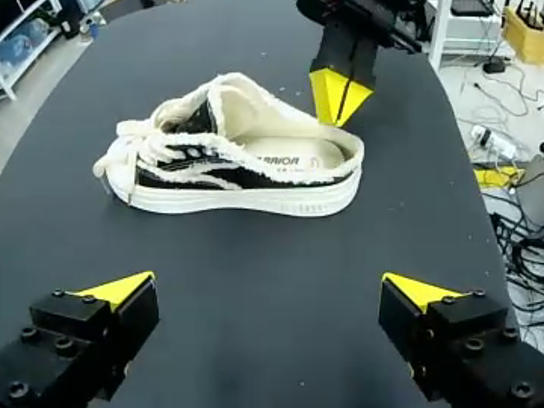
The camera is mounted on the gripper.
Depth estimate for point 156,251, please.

29.2 centimeters

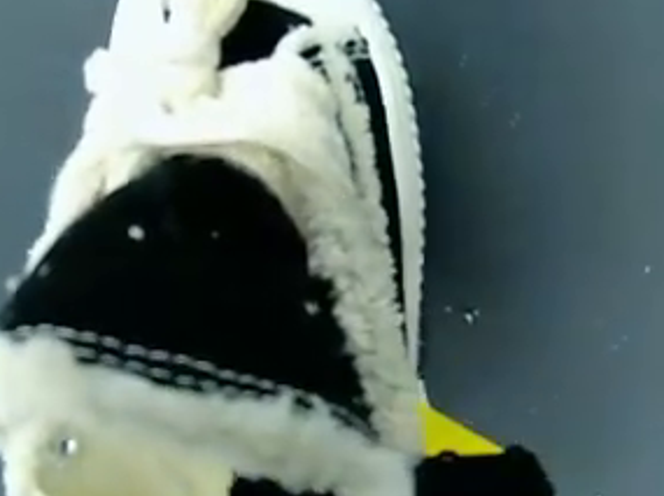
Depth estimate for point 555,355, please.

16.9 centimeters

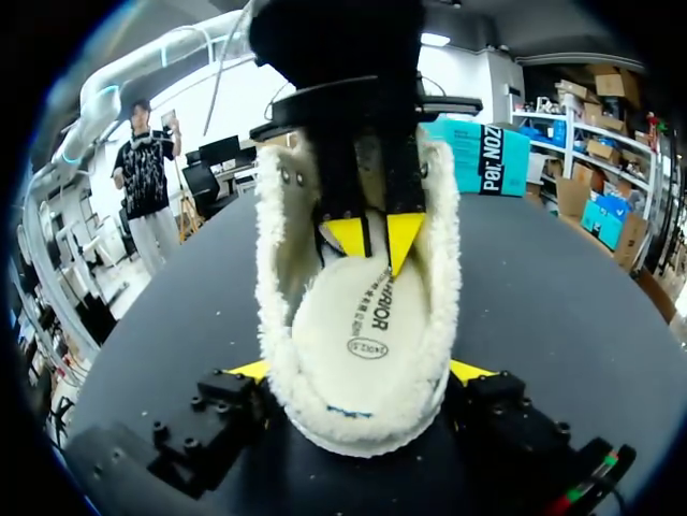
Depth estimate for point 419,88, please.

8.6 centimeters

